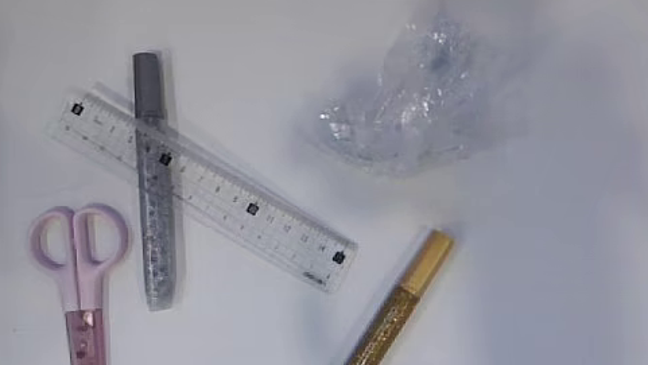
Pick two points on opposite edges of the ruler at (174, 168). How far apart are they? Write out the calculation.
Real size ≈ 16.5 cm
Opposite edges: (64, 105), (347, 269)
Size in pixels = √((347 − 64)² + (269 − 105)²) = 327 px
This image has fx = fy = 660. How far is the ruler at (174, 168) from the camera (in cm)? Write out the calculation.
Depth = focal length × real size / size in pixels = 660 × 16.5 / 327 = 33.3 cm
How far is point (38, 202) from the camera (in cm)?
35.8
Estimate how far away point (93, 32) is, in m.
0.35
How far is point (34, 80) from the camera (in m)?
0.36
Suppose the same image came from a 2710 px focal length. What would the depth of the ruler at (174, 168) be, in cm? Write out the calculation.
Depth = focal length × real size / size in pixels = 2710 × 16.5 / 327 = 136.7 cm
